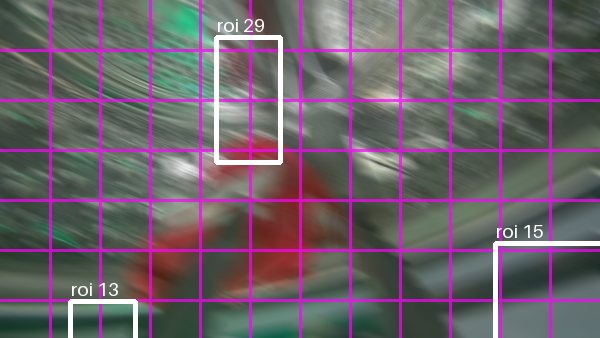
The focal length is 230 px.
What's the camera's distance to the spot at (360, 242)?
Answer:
about 3.1 inches
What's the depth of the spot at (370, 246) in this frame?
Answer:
about 2.9 inches
